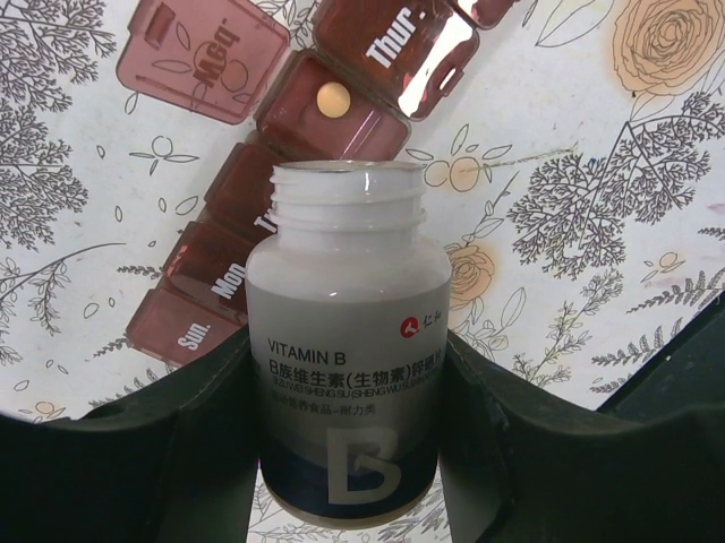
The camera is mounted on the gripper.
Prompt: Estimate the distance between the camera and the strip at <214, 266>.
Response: 148mm

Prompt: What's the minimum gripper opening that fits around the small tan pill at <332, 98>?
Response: 10mm

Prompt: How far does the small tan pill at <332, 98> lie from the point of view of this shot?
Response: 136mm

